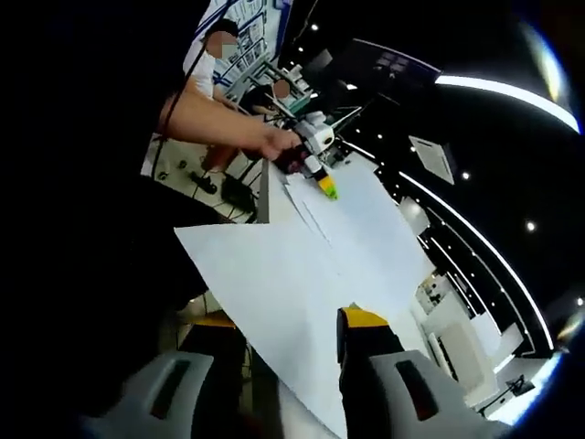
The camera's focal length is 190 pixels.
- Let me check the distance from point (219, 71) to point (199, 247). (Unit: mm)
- 3416 millimetres.
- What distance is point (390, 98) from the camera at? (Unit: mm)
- 653 millimetres.
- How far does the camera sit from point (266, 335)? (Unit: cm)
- 9.3 centimetres.
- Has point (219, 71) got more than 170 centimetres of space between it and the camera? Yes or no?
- Yes.
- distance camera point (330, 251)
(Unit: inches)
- 11.1 inches.
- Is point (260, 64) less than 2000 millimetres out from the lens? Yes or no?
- No.
